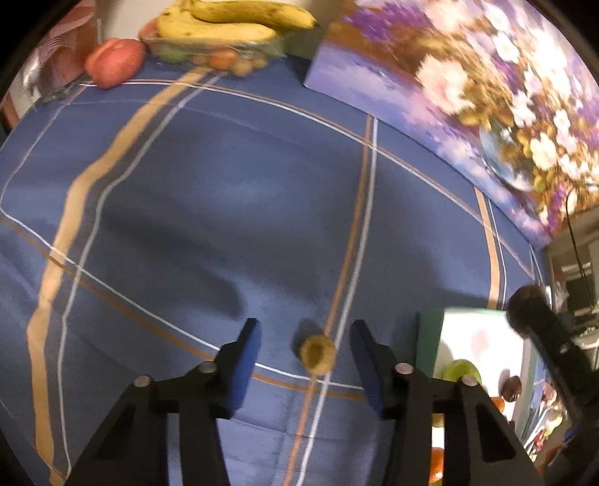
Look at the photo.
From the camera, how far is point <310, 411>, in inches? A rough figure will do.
It's 5 inches away.
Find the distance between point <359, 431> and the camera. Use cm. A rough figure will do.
It's 13 centimetres away.
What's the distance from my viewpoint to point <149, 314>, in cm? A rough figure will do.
12 centimetres.
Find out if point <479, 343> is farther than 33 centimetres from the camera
no
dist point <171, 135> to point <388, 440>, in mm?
Close to 315 millimetres.
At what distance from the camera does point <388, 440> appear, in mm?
Roughly 138 millimetres from the viewpoint.
